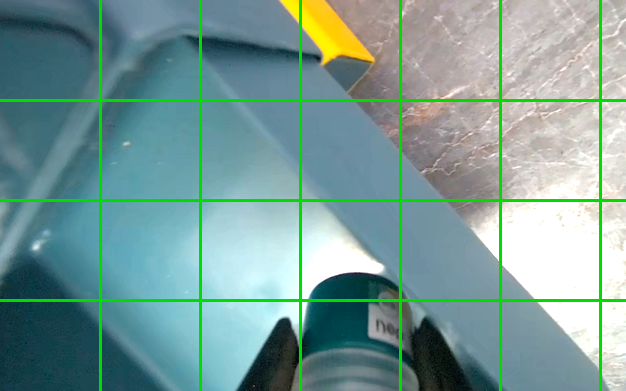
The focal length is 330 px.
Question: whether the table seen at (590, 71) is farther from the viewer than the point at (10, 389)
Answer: No.

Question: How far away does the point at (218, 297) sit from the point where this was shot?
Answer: 16.6 centimeters.

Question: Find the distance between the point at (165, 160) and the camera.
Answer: 14.8 centimeters.

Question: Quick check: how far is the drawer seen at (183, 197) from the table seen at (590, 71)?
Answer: 19.7 centimeters.

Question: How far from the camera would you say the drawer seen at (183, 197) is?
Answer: 15.2 centimeters.

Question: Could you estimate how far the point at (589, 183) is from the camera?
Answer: 15.3 centimeters.

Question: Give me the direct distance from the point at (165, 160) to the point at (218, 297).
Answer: 6.3 centimeters.

